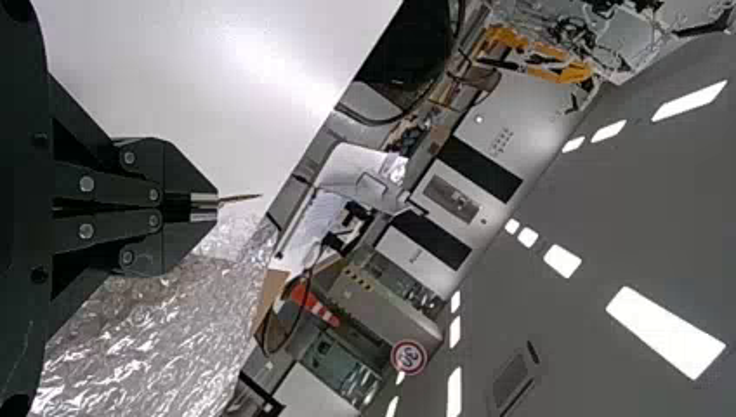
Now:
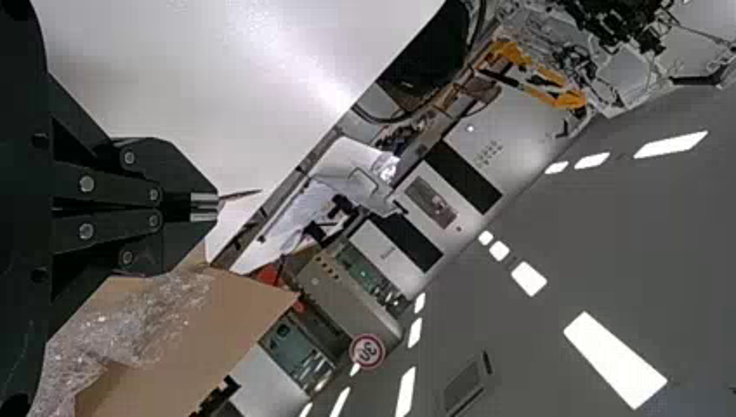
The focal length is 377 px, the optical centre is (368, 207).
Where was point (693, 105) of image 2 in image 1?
[707, 56]
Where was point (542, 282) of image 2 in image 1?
[577, 262]
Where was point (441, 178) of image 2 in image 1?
[457, 173]
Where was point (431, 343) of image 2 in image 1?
[473, 340]
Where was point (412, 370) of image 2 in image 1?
[457, 371]
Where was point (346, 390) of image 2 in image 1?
[394, 399]
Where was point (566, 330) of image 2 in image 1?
[609, 308]
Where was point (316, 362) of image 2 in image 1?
[362, 375]
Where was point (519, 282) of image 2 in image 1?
[553, 265]
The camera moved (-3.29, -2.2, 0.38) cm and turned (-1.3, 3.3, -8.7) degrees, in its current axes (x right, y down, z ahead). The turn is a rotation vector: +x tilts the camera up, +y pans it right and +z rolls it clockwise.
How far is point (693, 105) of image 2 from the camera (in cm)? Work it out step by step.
In image 1: (707, 56)
Lens distortion: small
With the camera's turn undone = (707, 56) rotated by (1.3, -3.3, 8.7) degrees = (690, 103)
Disparity in x = 690 - 693 = -3 px, too small to triangulate
Estimated depth: about 506.1 cm
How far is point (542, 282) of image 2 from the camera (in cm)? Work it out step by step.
In image 1: (577, 262)
Lens distortion: small
With the camera's turn undone = (577, 262) rotated by (1.3, -3.3, 8.7) degrees = (539, 280)
Disparity in x = 539 - 542 = -3 px, too small to triangulate
Estimated depth: about 465.5 cm
